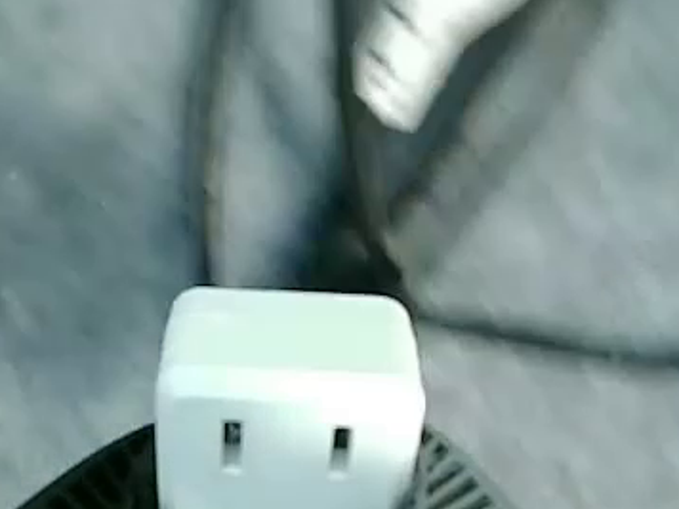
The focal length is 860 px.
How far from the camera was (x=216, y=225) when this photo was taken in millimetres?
173

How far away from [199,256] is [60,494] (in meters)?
0.074

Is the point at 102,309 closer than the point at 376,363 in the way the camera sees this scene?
No

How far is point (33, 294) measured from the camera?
6.92 inches

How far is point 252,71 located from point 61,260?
0.055 metres

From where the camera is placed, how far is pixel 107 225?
6.76 inches

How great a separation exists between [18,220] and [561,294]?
0.111 meters

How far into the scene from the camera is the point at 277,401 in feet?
0.359

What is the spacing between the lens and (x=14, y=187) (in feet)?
0.552

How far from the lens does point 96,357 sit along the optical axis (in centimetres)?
18.1

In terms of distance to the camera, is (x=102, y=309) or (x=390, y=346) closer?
(x=390, y=346)

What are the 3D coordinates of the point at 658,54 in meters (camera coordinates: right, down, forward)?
(0.056, -0.035, 0.166)

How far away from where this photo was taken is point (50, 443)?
18.7 cm

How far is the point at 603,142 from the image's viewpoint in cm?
17.0

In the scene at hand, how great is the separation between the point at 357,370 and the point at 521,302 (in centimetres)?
7.7

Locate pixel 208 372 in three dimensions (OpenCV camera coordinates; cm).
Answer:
(-1.7, 1.5, 10.9)

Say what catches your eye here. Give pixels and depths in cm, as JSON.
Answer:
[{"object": "white outlet socket", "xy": [283, 506], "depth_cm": 11.7}]
